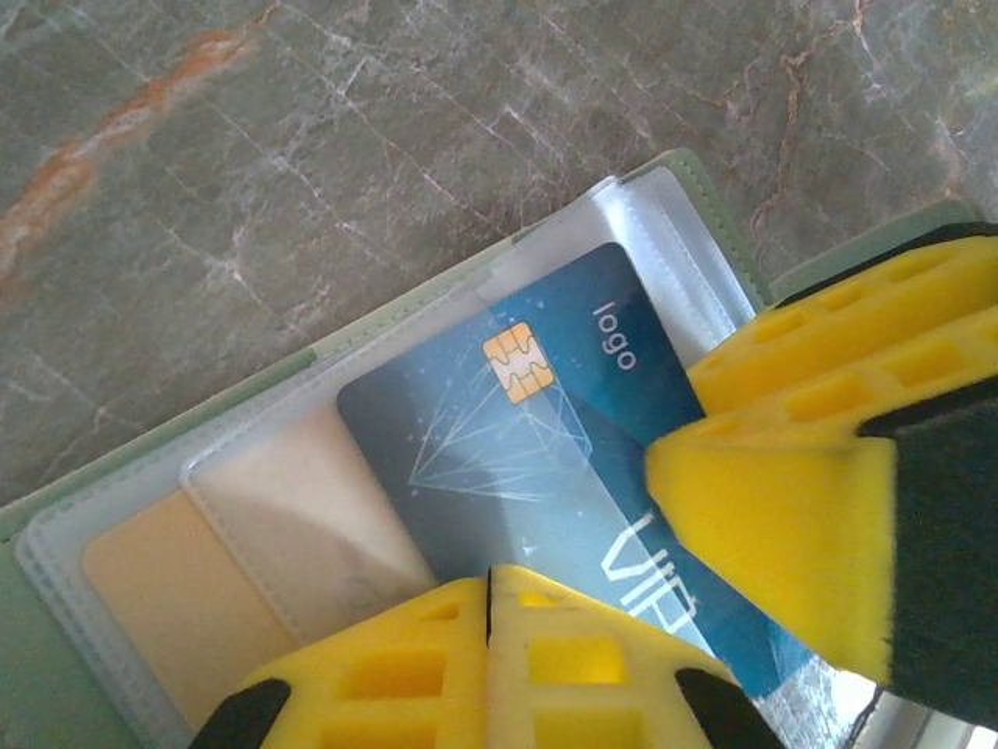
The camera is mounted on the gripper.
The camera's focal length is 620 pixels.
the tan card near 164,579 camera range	84mm
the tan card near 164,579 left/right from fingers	46mm left
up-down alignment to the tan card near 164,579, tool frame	10mm up
